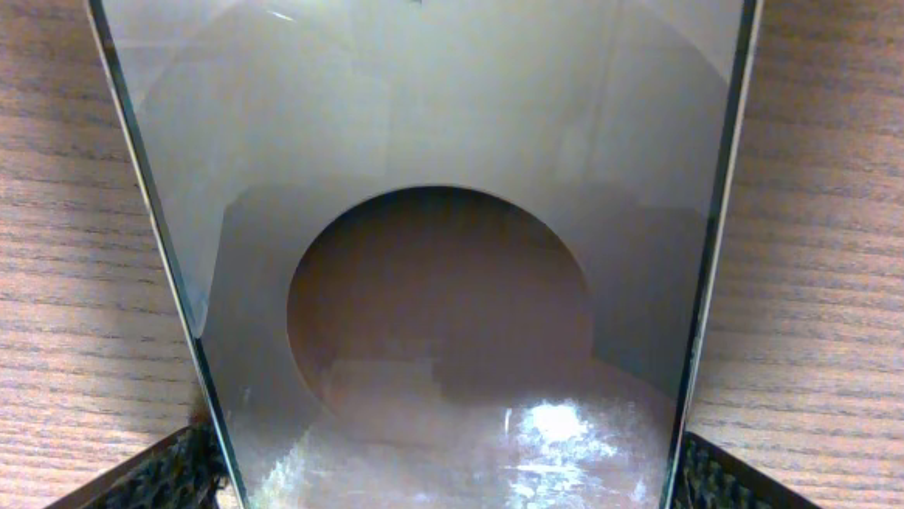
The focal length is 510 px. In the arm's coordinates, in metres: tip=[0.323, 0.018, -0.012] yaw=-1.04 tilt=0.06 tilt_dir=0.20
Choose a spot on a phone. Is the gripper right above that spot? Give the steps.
Phone: at (434, 168)
Spot straight below the gripper: (444, 458)
Offset right in the image ≈ -0.002 m
Offset up in the image ≈ 0.054 m
Image right, in the arm's axes = (cos(yaw), sin(yaw)) = (cos(-1.04), sin(-1.04)) = (0.506, -0.862)
Image up, in the arm's axes = (-sin(yaw), cos(yaw)) = (0.862, 0.506)
Move = offset right * image right + offset up * image up = -0.002 * (0.506, -0.862) + 0.054 * (0.862, 0.506) = (0.046, 0.029) m
Target = tip + move = (0.323, 0.018) + (0.046, 0.029) = (0.369, 0.047) m
Distance to move = sqrt(0.046^2 + 0.029^2) = 0.054 m
Lined up (within 0.02 m)? 0.054 >= 0.02, so no
